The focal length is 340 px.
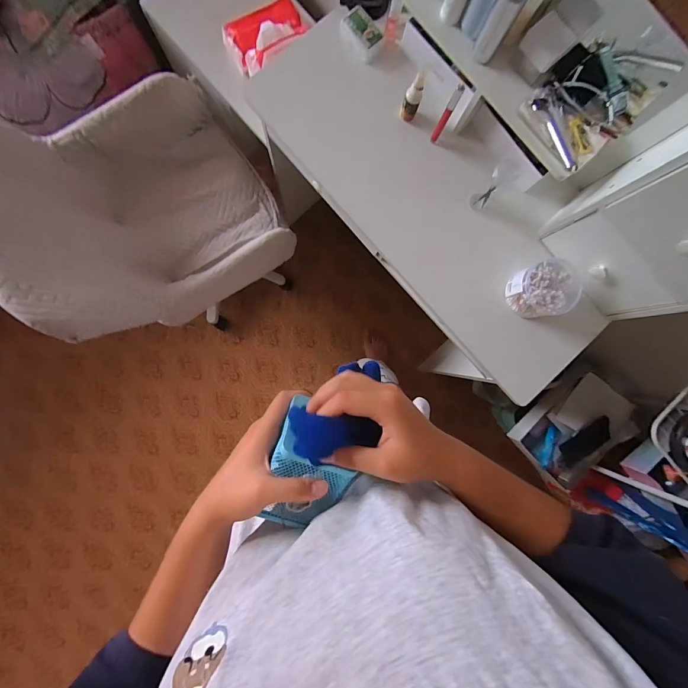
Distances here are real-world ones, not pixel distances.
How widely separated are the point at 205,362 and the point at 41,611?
1.035 metres

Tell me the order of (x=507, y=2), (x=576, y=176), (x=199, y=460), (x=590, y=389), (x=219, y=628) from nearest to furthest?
(x=219, y=628)
(x=199, y=460)
(x=507, y=2)
(x=576, y=176)
(x=590, y=389)

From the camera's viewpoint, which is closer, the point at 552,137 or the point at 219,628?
the point at 219,628

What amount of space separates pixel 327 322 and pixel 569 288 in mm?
921

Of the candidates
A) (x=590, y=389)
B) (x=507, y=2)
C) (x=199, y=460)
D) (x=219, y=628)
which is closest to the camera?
(x=219, y=628)

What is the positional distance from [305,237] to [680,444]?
1241mm

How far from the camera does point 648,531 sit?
1001 millimetres

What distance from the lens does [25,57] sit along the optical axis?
911 mm

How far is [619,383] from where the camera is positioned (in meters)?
1.035

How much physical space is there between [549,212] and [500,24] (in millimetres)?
330

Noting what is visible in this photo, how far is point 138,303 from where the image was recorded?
0.735 meters

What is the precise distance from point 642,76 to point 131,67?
129.1 cm

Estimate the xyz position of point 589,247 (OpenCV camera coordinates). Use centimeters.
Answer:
(41.7, -16.4, 57.8)

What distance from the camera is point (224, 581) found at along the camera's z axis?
0.273 metres

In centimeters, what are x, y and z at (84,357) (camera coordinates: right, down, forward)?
(-29.3, 1.6, 38.4)

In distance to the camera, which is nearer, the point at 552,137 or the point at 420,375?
the point at 552,137

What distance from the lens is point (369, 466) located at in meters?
0.270

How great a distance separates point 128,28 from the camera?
3.202 ft

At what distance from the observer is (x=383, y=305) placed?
51.89 inches

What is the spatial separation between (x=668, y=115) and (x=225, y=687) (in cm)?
86.1

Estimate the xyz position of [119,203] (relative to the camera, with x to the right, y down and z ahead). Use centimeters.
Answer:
(-58.5, -36.6, 88.8)

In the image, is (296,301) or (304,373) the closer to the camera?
(304,373)

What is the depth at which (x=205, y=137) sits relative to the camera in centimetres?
93.2
